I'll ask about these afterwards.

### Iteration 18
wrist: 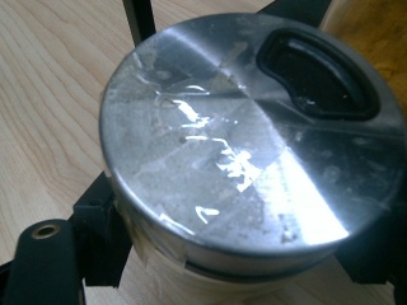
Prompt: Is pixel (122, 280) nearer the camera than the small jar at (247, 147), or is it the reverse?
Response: small jar at (247, 147)


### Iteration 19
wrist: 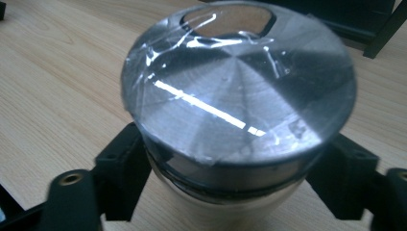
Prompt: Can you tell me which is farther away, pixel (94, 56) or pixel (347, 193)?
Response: pixel (94, 56)

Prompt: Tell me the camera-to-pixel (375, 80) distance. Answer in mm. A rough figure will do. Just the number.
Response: 189

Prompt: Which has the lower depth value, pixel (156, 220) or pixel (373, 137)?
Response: pixel (156, 220)


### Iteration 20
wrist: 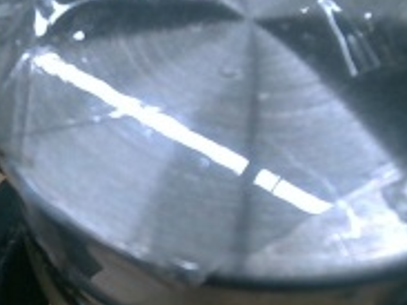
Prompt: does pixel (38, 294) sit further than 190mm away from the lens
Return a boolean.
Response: False

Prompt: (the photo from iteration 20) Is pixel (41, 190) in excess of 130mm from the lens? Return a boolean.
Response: False

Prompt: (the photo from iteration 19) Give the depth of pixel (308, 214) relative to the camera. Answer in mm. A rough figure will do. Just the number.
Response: 127

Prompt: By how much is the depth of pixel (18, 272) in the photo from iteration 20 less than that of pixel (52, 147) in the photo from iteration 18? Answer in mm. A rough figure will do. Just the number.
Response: 110

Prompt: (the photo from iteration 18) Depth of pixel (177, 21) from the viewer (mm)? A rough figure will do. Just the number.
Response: 257

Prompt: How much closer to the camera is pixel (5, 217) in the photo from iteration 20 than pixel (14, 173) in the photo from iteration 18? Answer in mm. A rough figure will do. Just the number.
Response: 97

